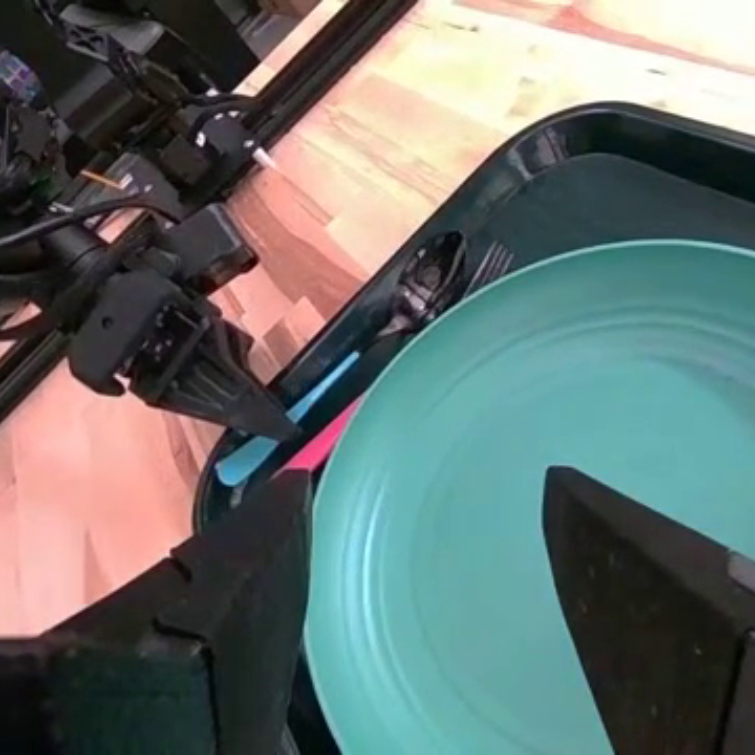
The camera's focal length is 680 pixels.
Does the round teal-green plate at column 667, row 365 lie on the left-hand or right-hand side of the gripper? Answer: right
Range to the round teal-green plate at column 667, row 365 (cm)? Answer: about 29.9 centimeters
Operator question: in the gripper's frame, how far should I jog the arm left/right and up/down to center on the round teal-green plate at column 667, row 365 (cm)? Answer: 11.9 centimeters right, 4.4 centimeters down
